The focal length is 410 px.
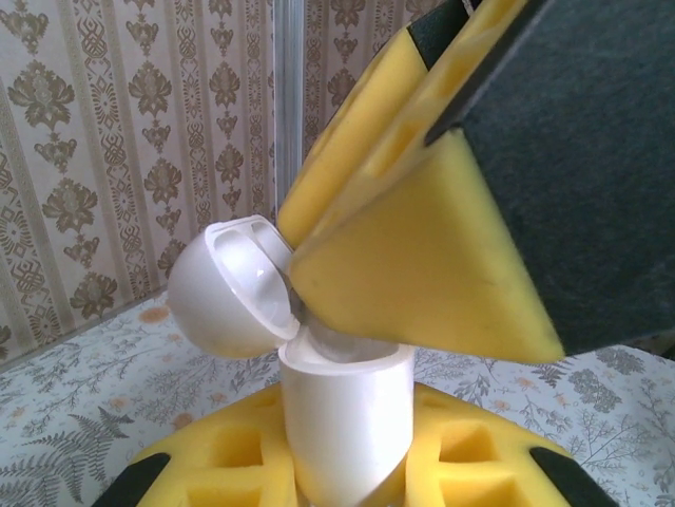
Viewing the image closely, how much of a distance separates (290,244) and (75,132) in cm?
54.1

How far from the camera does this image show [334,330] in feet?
0.240

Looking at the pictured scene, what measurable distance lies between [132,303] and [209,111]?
33.5 cm

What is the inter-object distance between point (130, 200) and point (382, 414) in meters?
0.638

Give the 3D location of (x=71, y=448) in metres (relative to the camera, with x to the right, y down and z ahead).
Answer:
(-0.263, 0.189, 0.396)

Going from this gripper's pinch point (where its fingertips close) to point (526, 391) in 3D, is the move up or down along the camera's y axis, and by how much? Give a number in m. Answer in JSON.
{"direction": "down", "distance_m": 0.133}

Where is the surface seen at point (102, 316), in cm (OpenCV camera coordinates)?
(-35.8, 9.3, 61.2)

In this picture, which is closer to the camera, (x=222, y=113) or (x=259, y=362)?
(x=259, y=362)

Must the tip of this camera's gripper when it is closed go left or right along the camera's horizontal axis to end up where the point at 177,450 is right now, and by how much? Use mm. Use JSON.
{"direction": "left", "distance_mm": 29}

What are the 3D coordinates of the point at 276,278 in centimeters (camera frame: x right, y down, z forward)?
(-1.2, 0.5, 7.8)

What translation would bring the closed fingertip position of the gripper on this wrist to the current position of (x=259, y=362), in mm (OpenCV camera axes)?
(-104, 103, 425)

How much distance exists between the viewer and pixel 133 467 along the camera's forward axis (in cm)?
6.2

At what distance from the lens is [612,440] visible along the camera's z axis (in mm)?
439

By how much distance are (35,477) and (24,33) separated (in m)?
0.453

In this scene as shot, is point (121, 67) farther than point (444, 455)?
Yes

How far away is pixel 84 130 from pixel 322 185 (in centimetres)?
54.7

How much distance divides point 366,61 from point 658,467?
68.6 centimetres

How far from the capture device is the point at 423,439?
68mm

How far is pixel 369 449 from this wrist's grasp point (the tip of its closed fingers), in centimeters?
3.4

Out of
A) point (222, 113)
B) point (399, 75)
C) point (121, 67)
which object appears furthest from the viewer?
point (222, 113)

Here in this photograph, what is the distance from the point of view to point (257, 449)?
0.213 feet

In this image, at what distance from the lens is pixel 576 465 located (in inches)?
2.35

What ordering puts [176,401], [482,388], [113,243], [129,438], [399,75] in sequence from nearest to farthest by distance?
[399,75] < [129,438] < [176,401] < [482,388] < [113,243]

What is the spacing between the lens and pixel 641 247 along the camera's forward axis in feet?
0.162

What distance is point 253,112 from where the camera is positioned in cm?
76.5

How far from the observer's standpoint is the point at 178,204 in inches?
26.78
